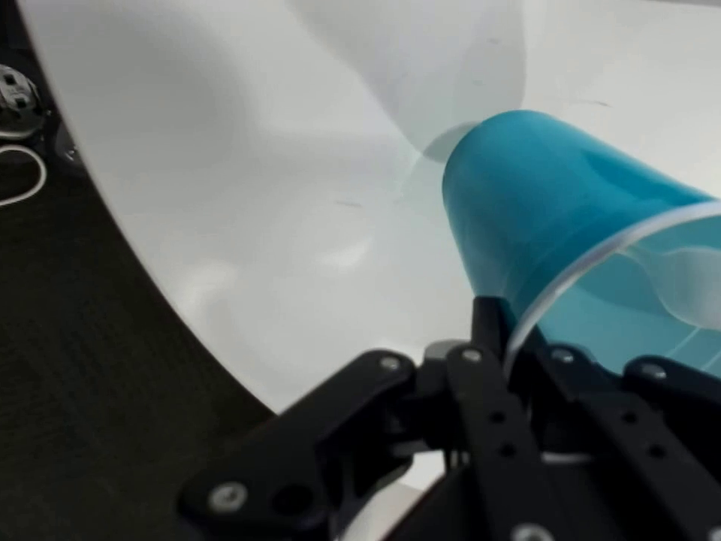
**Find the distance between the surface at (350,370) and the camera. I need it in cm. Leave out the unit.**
12.1

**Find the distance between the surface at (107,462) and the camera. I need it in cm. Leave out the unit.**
126.3

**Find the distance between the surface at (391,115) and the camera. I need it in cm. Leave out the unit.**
25.7

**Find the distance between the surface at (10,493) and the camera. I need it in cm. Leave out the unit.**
124.6

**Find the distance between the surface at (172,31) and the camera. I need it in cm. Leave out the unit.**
21.7

